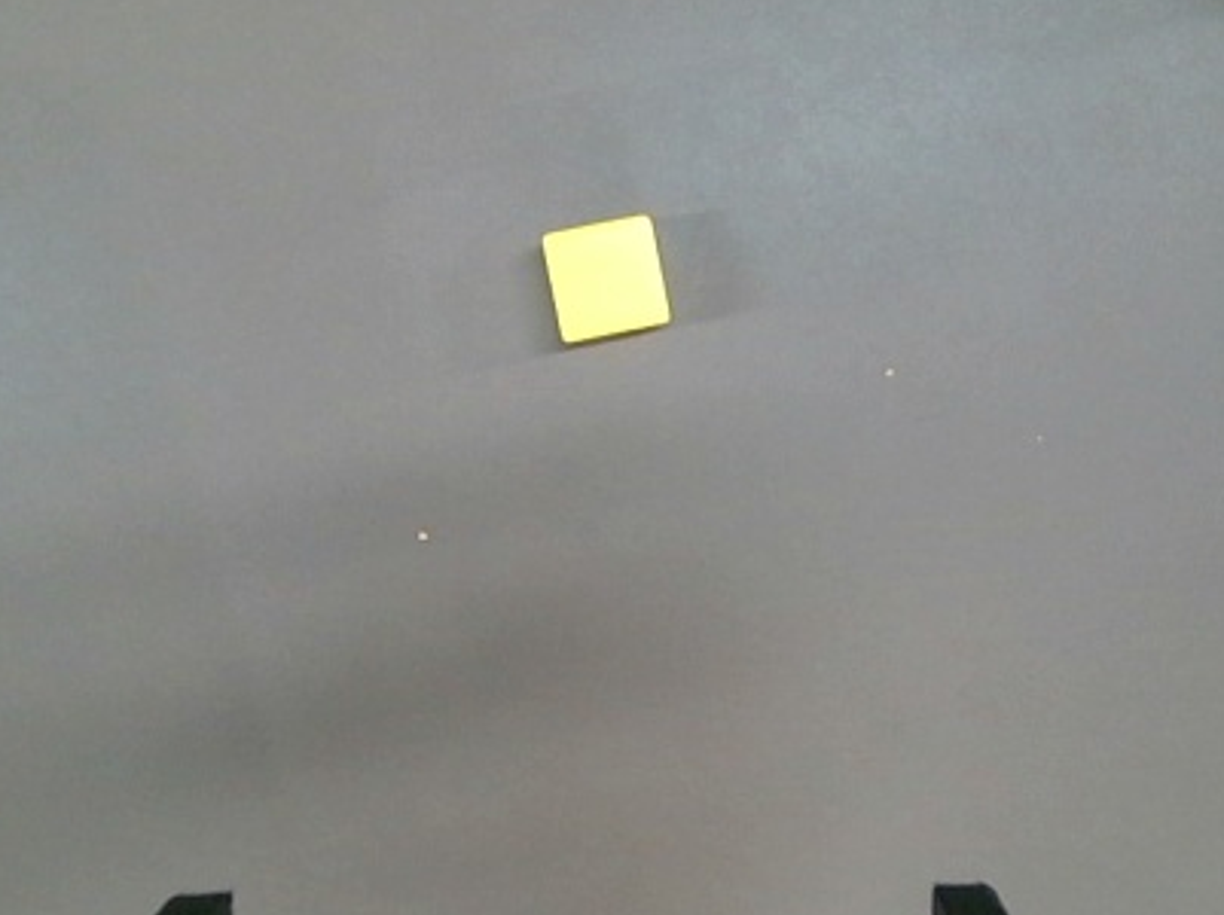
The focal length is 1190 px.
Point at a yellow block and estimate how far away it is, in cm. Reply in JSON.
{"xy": [605, 269], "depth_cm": 52.9}
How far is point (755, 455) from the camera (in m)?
0.592
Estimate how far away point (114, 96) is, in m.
0.566
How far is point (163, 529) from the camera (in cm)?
60.4
